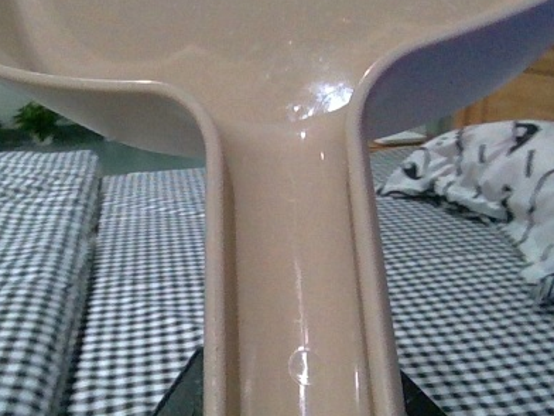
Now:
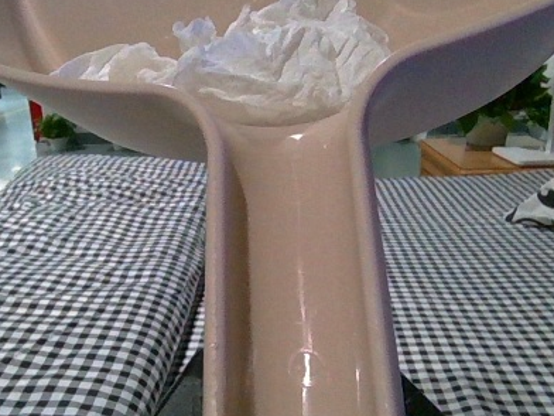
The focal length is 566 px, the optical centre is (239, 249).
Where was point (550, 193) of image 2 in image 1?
[413, 166]
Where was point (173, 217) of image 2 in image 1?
[53, 211]
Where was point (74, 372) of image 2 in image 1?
out of view
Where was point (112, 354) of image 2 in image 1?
[5, 355]
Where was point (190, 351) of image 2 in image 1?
[88, 345]
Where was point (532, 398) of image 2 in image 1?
[419, 349]
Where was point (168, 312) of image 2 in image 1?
[61, 306]
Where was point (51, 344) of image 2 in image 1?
out of view
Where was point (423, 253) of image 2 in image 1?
hidden
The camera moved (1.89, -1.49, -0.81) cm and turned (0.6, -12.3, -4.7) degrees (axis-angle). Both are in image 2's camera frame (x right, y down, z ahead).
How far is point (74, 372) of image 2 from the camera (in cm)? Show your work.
Match in image 1: out of view, so can't triangulate
Depth by eye ≈ 56.9 cm
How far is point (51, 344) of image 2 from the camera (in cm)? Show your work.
Match in image 1: out of view, so can't triangulate
Depth by eye ≈ 61.7 cm
